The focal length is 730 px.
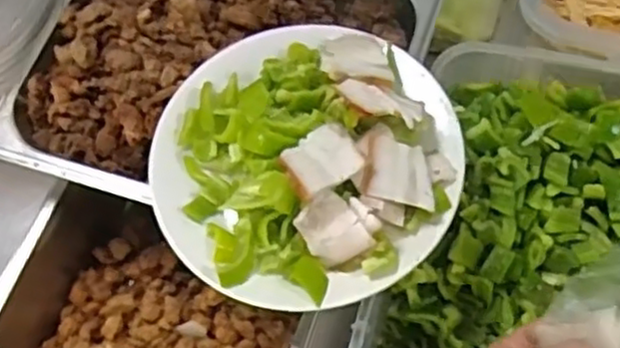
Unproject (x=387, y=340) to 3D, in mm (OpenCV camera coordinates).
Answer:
(62, 134, 578)

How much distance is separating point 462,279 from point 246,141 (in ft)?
0.67

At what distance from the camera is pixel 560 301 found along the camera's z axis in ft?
1.56

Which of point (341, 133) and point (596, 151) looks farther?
point (596, 151)

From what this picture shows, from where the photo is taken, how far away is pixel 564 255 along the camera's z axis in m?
0.57

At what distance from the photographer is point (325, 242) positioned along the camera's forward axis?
0.47m

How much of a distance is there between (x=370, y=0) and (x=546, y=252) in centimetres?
25.2

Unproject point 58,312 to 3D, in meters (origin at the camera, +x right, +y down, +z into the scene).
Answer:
(-0.228, 0.126, 0.662)

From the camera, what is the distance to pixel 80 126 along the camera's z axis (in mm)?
585

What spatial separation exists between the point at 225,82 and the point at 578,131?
11.14 inches

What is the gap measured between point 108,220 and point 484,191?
0.35 m

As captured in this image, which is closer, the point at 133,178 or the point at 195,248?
the point at 195,248

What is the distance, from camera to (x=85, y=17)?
60.8 centimetres

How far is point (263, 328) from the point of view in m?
0.62

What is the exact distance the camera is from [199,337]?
61.6 centimetres

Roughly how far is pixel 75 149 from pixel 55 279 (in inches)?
5.80

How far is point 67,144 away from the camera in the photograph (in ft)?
1.91

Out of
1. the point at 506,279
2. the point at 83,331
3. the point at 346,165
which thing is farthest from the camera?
the point at 83,331

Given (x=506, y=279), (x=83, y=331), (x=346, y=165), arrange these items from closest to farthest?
(x=346, y=165) < (x=506, y=279) < (x=83, y=331)

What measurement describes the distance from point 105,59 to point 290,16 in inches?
6.08

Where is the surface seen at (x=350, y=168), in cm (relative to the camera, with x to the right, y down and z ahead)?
(2.7, -0.3, 47.8)

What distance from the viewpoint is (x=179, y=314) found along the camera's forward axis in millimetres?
629

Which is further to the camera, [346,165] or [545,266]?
[545,266]
